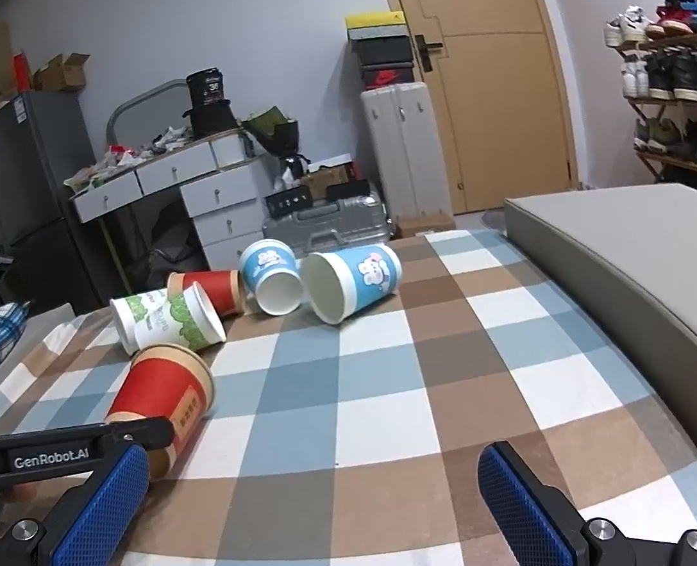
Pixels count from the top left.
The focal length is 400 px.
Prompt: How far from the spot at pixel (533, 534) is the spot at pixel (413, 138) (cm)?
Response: roughly 165.8 centimetres

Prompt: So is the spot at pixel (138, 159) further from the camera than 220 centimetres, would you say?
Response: no

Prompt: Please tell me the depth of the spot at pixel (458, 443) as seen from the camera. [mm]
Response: roughly 216 millimetres

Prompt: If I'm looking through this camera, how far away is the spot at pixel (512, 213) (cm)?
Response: roughly 47.9 centimetres

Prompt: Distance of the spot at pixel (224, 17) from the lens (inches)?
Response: roughly 68.2 inches

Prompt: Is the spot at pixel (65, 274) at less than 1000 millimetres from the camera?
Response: no

